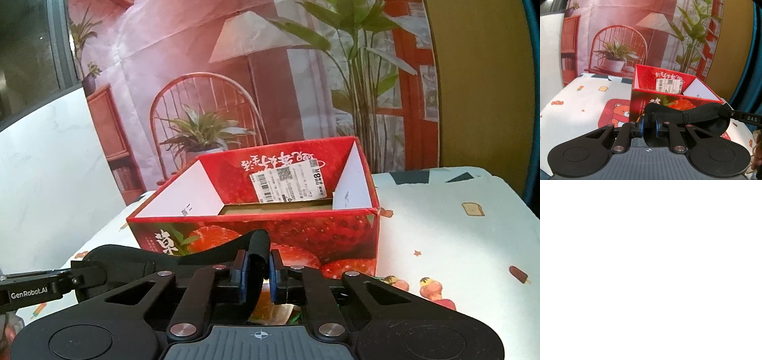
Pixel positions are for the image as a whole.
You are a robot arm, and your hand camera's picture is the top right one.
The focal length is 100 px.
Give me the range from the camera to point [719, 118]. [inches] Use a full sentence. Measured from the camera, point [719, 118] is 6.5 in away.
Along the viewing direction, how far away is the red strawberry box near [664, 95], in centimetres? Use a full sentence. Measured from the camera, the red strawberry box near [664, 95] is 25.8 cm away.
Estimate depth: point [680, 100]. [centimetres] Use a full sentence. Along the camera's viewing axis, point [680, 100] is 26.9 cm out.
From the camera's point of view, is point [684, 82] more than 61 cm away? nope
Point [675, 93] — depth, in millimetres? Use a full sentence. The estimated depth of point [675, 93] from the camera is 506 mm.
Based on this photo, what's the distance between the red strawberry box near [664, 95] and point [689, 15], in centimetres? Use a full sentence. As the crow flies, the red strawberry box near [664, 95] to point [689, 15] is 62.5 cm.
